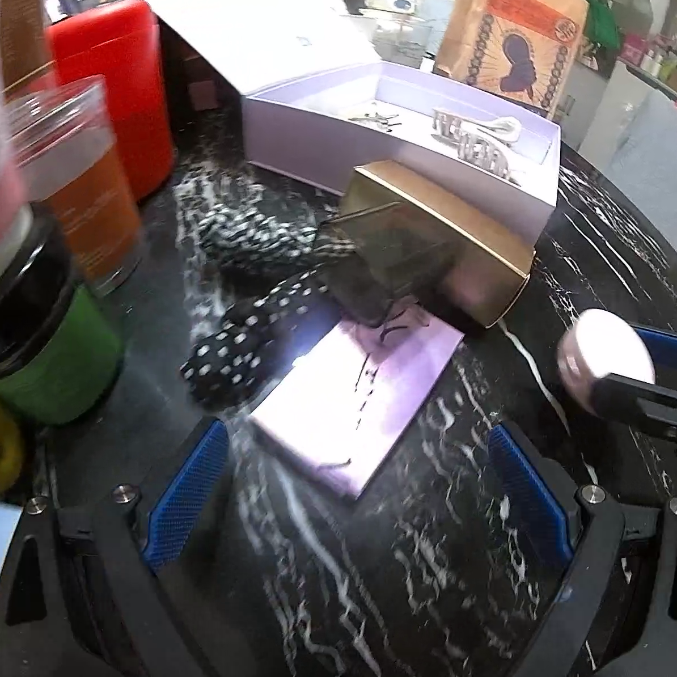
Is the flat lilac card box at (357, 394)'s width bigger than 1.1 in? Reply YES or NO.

YES

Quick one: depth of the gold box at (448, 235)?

15.7 cm from the camera.

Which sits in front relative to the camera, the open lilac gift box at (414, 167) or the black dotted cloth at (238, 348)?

The black dotted cloth is closer to the camera.

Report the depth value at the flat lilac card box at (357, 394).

Close to 13.3 cm.

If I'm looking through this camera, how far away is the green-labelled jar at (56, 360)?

9.7 cm.

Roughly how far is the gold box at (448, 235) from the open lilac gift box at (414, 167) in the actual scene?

The distance is about 6.2 cm.

